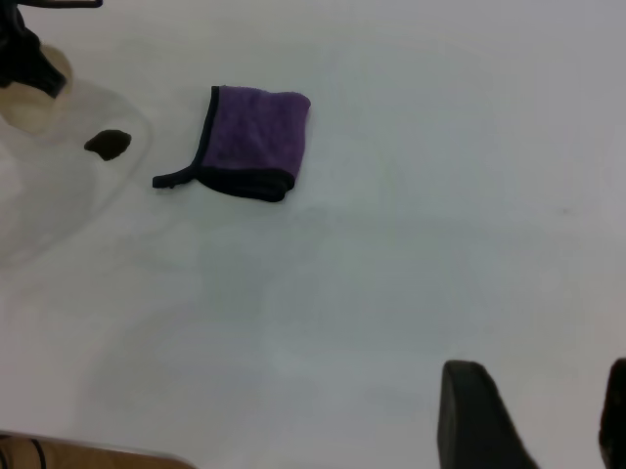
proximity winner the surface at (113, 376) vs the surface at (421, 136) = surface at (113, 376)
sensor-to-surface at (367, 198) distance (inches) = 22.1
the rag located at (252, 138) z distance from camera (inches) = 23.1
which farther the surface at (470, 235) vs the surface at (68, 34) = surface at (68, 34)
nearest pick (the surface at (288, 31), the surface at (65, 261)) = surface at (65, 261)
3D distance between the surface at (470, 235) and the rag located at (252, 138) (inches) = 9.0
distance between the surface at (288, 31) and the surface at (68, 34) (inches) = 9.8
